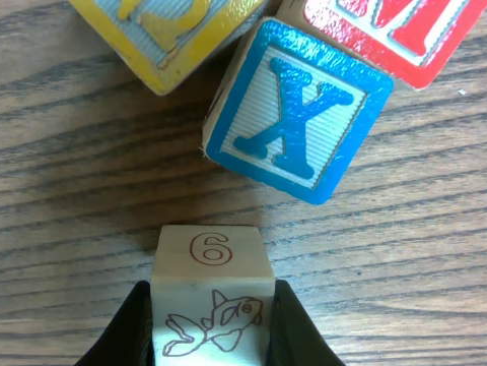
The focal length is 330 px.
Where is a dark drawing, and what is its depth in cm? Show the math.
Position in the image: (235, 314)
Edges: (167, 326), (261, 317)
Span in the image = sqrt((261 - 167)^2 + (326 - 317)^2) = 94 px
Actual span: about 2.4 cm
Depth = focal length * actual span / span in the image = 330 * 2.4 / 94 = 8.4 cm
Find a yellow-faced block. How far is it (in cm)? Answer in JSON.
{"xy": [162, 34], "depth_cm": 6.2}
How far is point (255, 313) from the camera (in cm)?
8.3
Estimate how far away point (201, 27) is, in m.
0.062
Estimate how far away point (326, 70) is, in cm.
6.3
